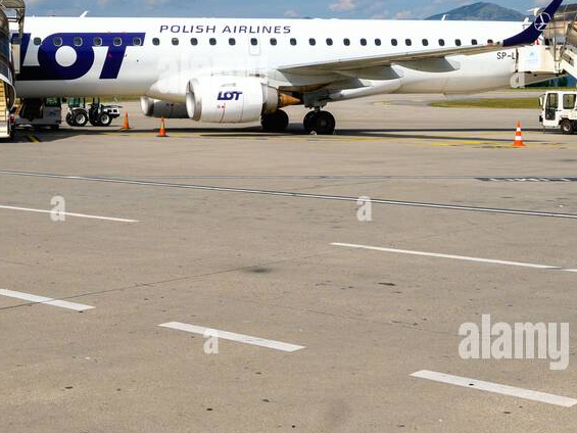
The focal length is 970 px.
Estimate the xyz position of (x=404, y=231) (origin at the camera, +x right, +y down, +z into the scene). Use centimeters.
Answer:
(147, 18, 1255)

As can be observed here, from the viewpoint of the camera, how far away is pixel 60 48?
31311mm

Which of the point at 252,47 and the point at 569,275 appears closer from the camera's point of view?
the point at 569,275

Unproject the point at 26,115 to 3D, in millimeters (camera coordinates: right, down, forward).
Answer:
(-9815, -3736, 35521)

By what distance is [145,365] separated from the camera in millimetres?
6501

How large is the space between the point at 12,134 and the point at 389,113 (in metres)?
28.2

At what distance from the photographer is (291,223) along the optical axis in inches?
518

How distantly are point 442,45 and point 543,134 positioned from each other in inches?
191

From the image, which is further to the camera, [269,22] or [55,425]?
[269,22]

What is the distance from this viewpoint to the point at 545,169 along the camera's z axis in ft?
70.3

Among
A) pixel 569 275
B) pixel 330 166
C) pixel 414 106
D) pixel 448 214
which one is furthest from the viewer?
pixel 414 106

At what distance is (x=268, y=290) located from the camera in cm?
887

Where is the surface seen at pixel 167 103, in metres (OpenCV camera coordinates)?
(-4.29, -4.01, 34.20)

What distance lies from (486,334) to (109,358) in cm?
278

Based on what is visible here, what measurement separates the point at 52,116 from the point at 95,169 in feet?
52.2

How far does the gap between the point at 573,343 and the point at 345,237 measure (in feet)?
16.2

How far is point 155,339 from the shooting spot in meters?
7.14

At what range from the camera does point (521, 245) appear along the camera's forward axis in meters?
11.6

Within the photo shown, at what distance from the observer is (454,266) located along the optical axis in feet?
33.7

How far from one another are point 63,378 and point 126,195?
32.7 feet

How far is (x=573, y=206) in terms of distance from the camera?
15.2 m

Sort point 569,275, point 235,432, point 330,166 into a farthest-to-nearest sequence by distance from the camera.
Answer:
point 330,166 > point 569,275 > point 235,432
